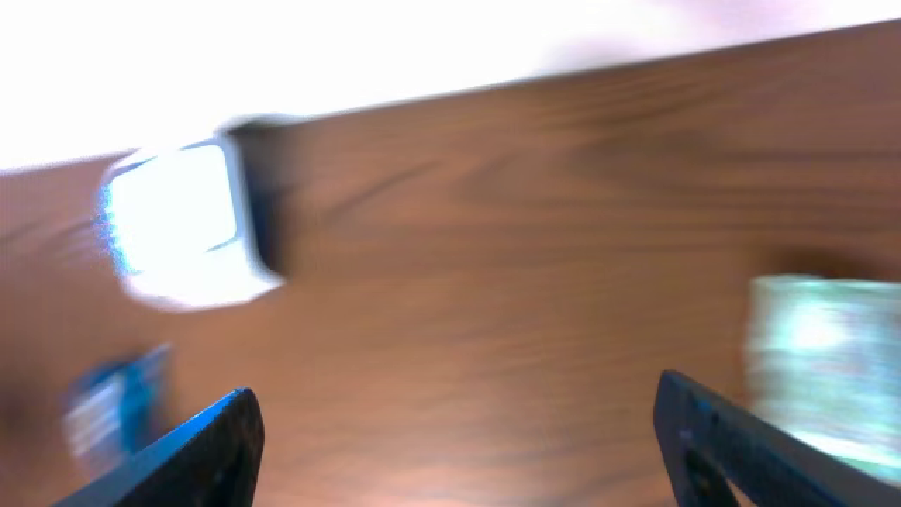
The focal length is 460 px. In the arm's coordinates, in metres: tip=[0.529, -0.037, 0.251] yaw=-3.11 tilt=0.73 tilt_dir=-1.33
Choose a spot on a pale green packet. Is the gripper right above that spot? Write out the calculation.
Pale green packet: pixel (824, 344)
Spot straight below the gripper: (511, 392)
Gap right in the picture ~ 0.208 m
Gap up in the picture ~ 0.033 m
Picture right, in the arm's axes = (cos(yaw), sin(yaw)) = (cos(-3.11), sin(-3.11)) = (-1.000, -0.032)
Picture up, in the arm's axes = (-sin(yaw), cos(yaw)) = (0.032, -1.000)
Move = gap right * picture right + gap up * picture up = 0.208 * (-1.000, -0.032) + 0.033 * (0.032, -1.000) = (-0.207, -0.040) m
Target = tip + move = (0.529, -0.037) + (-0.207, -0.040) = (0.322, -0.077) m
Length of the move = sqrt((-0.207)**2 + (-0.040)**2) = 0.211 m
Lined up (within 0.02 m)? 0.211 >= 0.02, so no
